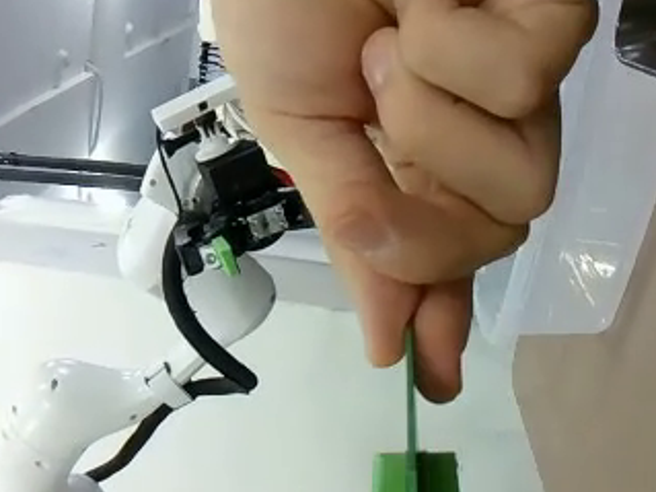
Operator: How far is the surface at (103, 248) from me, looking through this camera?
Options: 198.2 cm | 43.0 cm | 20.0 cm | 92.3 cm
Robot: 198.2 cm
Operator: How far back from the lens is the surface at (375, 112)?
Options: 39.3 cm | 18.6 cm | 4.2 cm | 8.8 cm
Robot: 18.6 cm
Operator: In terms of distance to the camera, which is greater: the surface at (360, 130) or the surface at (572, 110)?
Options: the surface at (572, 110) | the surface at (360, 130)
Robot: the surface at (572, 110)
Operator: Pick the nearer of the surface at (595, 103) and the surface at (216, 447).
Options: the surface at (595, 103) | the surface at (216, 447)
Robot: the surface at (595, 103)
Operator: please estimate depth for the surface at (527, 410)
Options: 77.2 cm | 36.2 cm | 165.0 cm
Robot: 77.2 cm
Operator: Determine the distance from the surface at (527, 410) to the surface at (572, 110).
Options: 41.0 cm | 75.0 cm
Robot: 41.0 cm
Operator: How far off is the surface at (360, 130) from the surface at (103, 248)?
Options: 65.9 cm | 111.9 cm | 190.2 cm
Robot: 190.2 cm
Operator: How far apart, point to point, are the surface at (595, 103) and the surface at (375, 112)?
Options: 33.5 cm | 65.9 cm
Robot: 33.5 cm
